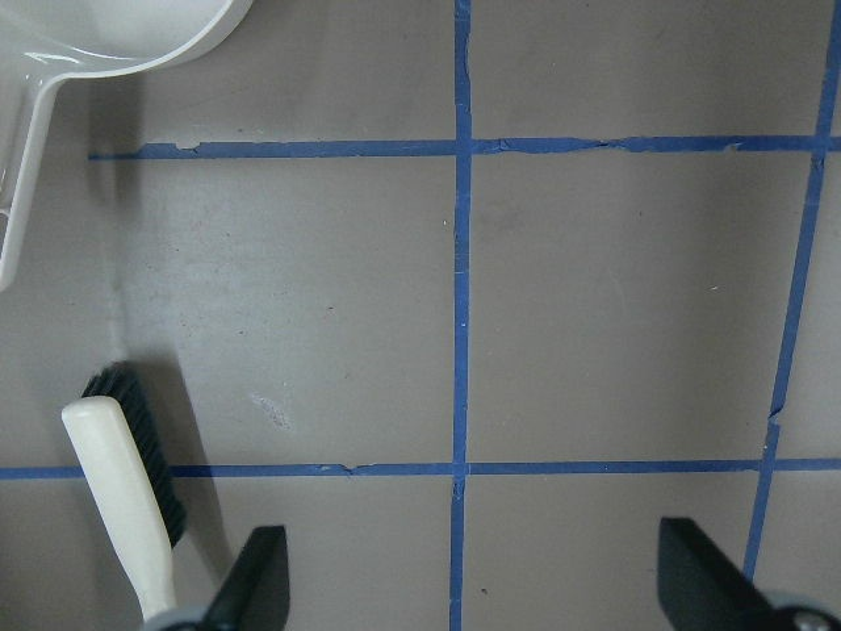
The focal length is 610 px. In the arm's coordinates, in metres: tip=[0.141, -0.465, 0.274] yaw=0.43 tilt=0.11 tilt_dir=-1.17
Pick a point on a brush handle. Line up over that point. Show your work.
Brush handle: pixel (95, 421)
Spot straight below the gripper: (441, 310)
Offset right in the image ~ -0.228 m
Offset up in the image ~ -0.057 m
Image right, in the arm's axes = (cos(yaw), sin(yaw)) = (cos(0.43), sin(0.43)) = (0.909, 0.417)
Image up, in the arm's axes = (-sin(yaw), cos(yaw)) = (-0.417, 0.909)
Move = offset right * image right + offset up * image up = -0.228 * (0.909, 0.417) + (-0.057) * (-0.417, 0.909) = (-0.183, -0.147) m
Target = tip + move = (0.141, -0.465) + (-0.183, -0.147) = (-0.042, -0.612) m
Length of the move = sqrt((-0.183)**2 + (-0.147)**2) = 0.235 m
Lined up to begin with (within 0.02 m)? 0.235 >= 0.02, so no
